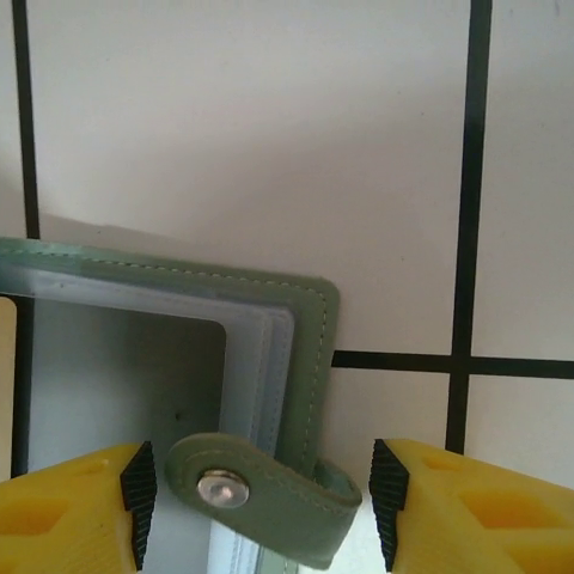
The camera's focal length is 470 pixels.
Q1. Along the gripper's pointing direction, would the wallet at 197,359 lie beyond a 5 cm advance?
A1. Nope

